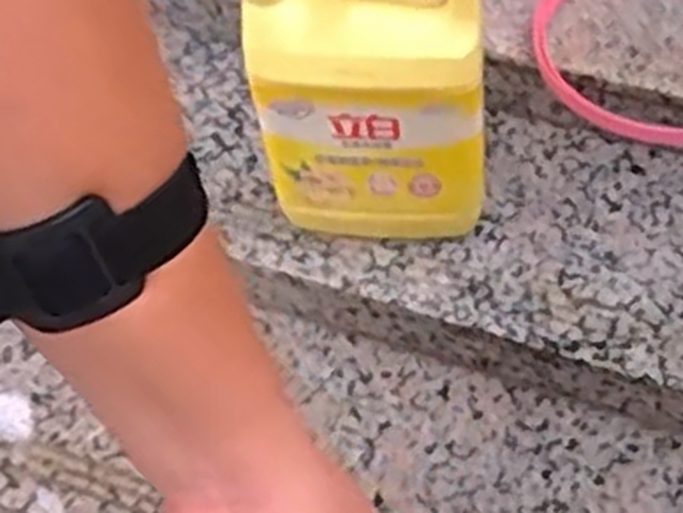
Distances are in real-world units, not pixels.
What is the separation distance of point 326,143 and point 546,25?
260 mm

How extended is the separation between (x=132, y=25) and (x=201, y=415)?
4.99 inches

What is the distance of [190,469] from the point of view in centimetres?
37.0

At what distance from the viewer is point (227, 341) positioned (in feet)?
1.18

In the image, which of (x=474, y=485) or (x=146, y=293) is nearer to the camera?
(x=146, y=293)

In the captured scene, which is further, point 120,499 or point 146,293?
point 120,499

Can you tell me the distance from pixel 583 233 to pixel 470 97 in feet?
0.59

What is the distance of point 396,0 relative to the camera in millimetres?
741

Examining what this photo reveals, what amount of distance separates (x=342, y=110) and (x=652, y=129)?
0.855 feet

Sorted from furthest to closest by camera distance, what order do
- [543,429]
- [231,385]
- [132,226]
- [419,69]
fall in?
[543,429], [419,69], [231,385], [132,226]

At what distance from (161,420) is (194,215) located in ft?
0.23

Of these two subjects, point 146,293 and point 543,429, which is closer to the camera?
point 146,293

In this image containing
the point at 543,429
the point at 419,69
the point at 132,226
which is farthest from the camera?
the point at 543,429

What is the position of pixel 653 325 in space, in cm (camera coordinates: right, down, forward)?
(25.1, 5.5, 81.7)

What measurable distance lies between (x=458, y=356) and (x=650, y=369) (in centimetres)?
17.2

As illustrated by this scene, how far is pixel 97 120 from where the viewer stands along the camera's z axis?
11.85 inches

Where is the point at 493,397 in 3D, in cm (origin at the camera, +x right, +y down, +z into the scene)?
(12.8, 11.9, 86.8)

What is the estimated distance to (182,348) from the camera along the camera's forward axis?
0.34m

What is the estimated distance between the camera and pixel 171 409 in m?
0.35

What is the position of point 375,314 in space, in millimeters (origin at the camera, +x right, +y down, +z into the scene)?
(29, 50, 893)

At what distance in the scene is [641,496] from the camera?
2.608ft

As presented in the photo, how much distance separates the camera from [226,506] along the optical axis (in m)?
0.37

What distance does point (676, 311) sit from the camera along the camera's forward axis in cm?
82.2
